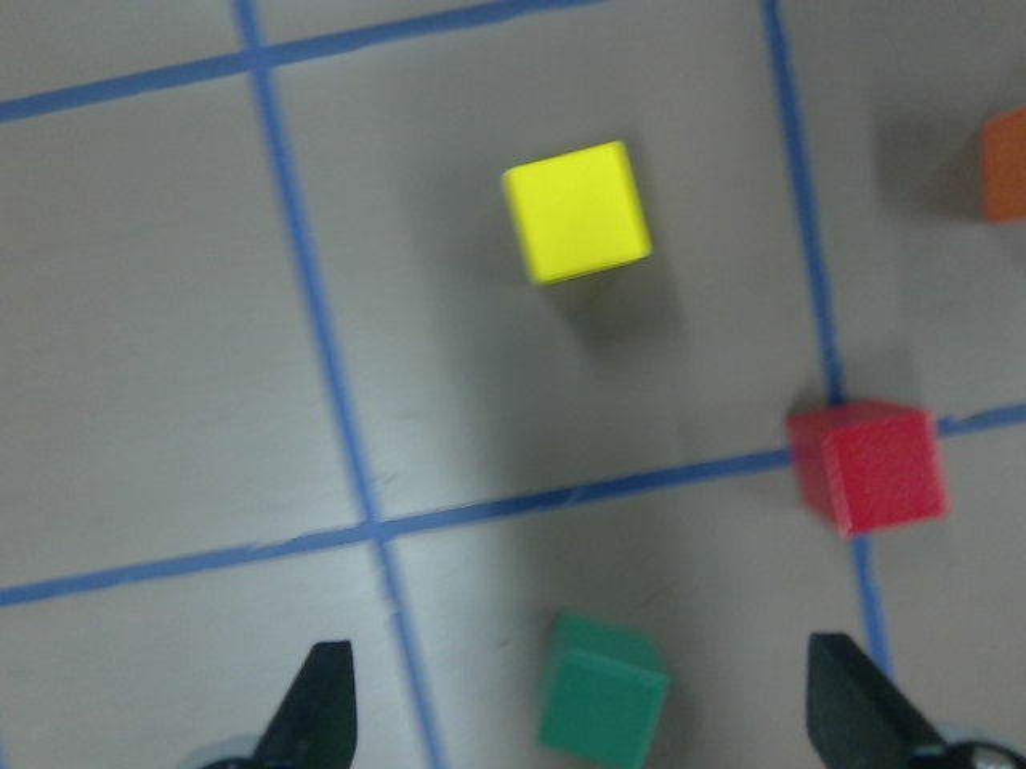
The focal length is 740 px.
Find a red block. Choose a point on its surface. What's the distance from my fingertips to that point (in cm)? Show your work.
Where the fingertips would meet: at (574, 653), depth ≈ 16.0 cm
Red block: at (868, 457), depth ≈ 34.2 cm
Forward = object depth - fingertip depth = 34.2 - 16.0 = 18.2 cm
Right of the fingertips ≈ 14.9 cm
Down from the fingertips ≈ -2.4 cm
Total distance = √(forward² + right² + down²) = √(18.2² + 14.9² + (-2.4)²) = 23.6 cm
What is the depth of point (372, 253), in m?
0.400
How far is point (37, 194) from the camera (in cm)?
40.4
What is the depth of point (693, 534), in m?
0.408
